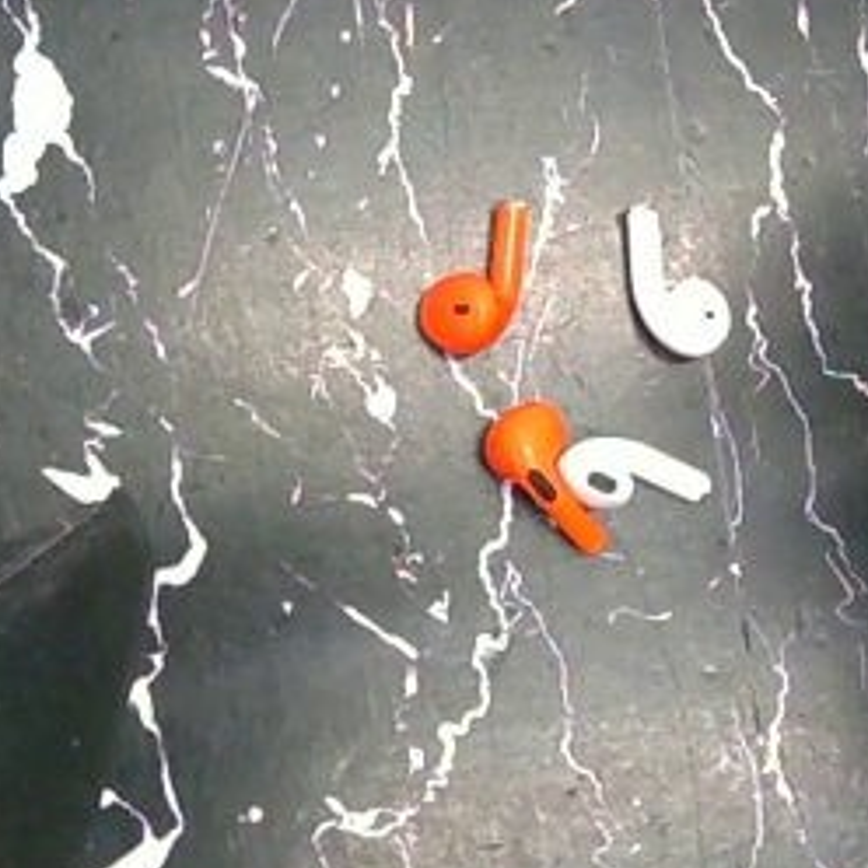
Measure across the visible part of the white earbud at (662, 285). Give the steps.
Actual size ≈ 2.8 cm
Edges: (627, 243), (715, 348)
Apparent size = √((715 - 627)² + (348 - 243)²) = 137 px
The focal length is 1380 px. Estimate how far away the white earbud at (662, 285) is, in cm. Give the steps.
Depth = focal length × actual size / apparent size = 1380 × 2.8 / 137 = 28.2 cm
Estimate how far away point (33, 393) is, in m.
0.26
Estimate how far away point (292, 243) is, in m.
0.27
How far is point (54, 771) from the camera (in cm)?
12.3
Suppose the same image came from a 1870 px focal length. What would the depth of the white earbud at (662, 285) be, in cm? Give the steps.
Depth = focal length × actual size / apparent size = 1870 × 2.8 / 137 = 38.2 cm
